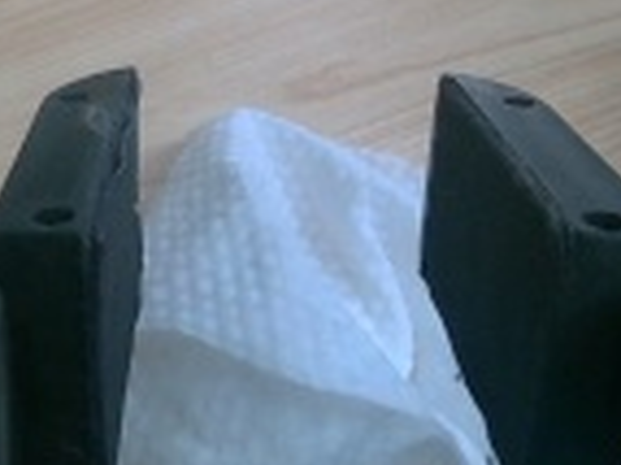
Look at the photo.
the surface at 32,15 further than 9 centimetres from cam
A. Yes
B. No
A.
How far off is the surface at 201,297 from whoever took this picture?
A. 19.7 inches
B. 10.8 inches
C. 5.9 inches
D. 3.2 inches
C.
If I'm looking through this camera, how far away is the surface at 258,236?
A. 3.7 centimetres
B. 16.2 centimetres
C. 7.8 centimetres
B.
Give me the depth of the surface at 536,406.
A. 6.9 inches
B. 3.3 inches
B.
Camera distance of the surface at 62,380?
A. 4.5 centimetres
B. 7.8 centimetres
B.
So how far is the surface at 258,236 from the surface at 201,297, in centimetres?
1.7 centimetres
